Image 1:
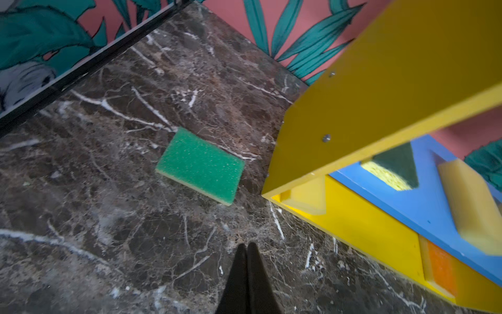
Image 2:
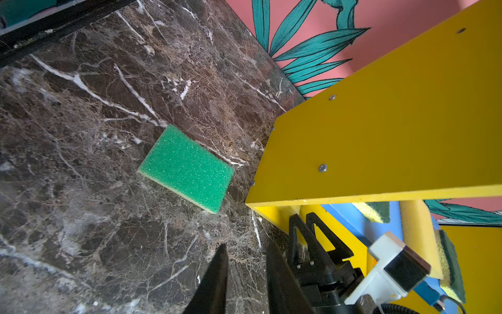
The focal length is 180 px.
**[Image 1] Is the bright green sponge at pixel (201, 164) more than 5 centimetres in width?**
yes

